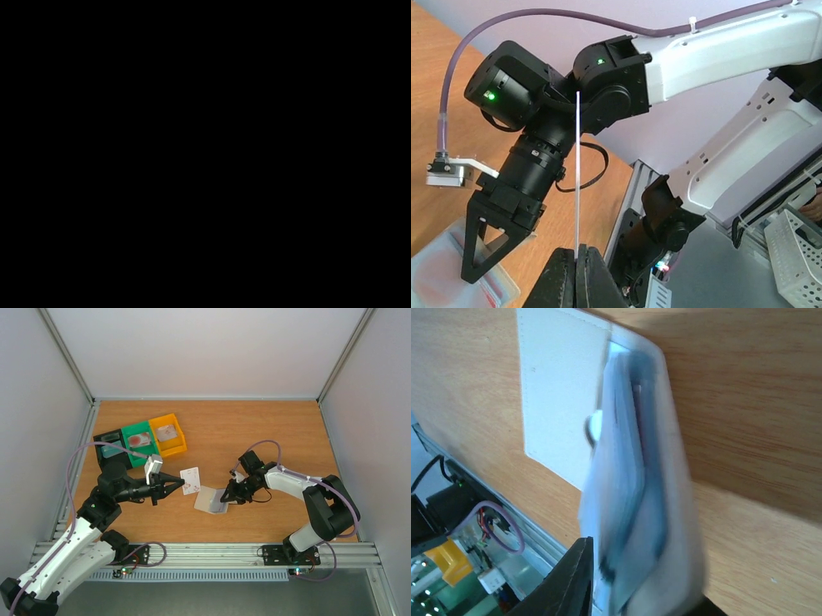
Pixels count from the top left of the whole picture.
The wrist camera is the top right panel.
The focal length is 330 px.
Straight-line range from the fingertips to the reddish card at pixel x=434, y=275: 11 inches.
